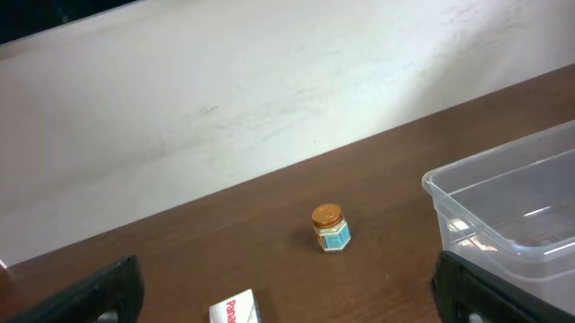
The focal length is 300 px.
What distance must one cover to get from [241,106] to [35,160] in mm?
403

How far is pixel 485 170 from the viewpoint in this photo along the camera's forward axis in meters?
0.315

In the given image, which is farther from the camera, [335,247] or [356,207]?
[356,207]

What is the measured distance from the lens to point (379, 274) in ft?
1.108

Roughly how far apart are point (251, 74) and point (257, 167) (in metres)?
0.196

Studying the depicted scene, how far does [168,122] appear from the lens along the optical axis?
0.590 meters

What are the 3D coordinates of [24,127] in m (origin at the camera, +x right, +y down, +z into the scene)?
(-0.479, -0.062, 0.548)

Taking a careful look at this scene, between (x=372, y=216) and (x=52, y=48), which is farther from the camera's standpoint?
(x=52, y=48)

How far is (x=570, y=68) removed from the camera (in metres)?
0.669

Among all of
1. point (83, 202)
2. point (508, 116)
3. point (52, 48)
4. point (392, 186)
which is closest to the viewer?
point (392, 186)

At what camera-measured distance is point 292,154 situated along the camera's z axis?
0.658 m

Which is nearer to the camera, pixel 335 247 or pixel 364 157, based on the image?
pixel 335 247

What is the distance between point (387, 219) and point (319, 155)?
10.71 inches

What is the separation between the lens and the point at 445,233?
29.0 cm

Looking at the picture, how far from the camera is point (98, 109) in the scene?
0.560 meters

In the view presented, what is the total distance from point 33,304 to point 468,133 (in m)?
0.800

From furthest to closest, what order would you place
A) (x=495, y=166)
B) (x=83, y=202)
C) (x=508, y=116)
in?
(x=83, y=202), (x=508, y=116), (x=495, y=166)

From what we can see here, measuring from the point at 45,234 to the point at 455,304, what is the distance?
30.81 inches

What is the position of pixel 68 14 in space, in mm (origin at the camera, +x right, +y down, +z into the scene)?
(-373, -250, 511)

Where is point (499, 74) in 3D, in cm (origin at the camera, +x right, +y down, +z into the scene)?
(48.3, -19.8, 67.2)

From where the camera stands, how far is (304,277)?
1.208 ft

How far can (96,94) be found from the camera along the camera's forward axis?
0.551m

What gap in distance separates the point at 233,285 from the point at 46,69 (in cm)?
49.2
